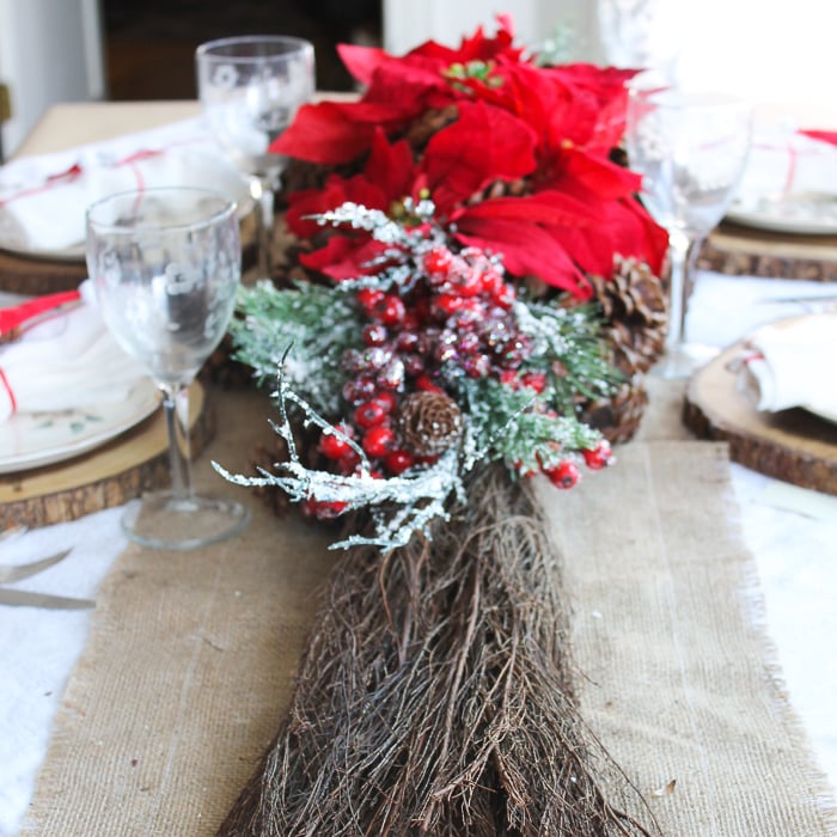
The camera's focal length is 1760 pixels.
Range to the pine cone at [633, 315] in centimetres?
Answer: 102.0 centimeters
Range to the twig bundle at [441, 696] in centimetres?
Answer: 77.5 centimeters
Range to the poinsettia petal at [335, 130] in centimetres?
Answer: 108.4 centimeters
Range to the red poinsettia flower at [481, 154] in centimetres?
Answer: 98.5 centimeters
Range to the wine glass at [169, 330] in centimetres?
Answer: 90.6 centimeters
